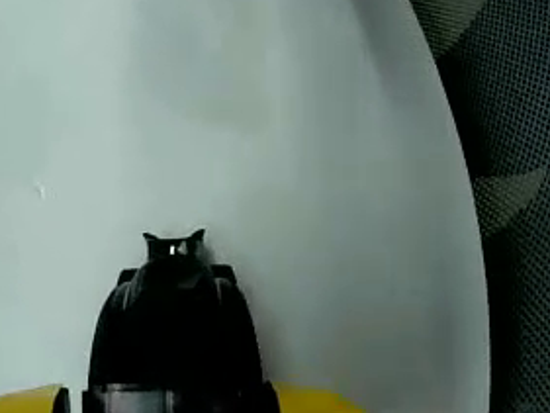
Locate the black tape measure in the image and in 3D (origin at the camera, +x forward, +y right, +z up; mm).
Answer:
[173,374], at (83, -21, -37)

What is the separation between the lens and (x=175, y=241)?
0.174m

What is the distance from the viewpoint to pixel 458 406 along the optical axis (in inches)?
7.09

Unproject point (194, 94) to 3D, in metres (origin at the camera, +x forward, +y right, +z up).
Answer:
(0.203, -0.040, 0.057)

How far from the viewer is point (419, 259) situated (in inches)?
7.78

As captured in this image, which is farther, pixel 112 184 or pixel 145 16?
pixel 145 16

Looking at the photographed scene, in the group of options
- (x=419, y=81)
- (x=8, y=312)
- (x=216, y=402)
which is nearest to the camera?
(x=216, y=402)

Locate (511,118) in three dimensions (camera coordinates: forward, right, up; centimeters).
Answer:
(21.3, 14.3, 4.8)

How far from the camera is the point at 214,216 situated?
186mm

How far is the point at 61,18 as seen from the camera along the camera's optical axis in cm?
20.6

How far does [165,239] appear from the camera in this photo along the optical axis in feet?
0.575

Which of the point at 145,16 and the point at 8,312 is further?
the point at 145,16

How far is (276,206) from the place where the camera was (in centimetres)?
19.2

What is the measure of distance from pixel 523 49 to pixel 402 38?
79mm

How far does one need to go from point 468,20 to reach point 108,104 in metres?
0.231

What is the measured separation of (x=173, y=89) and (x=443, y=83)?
0.570 feet

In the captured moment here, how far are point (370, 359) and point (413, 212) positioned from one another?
0.075 meters

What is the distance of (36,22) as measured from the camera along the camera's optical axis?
203mm
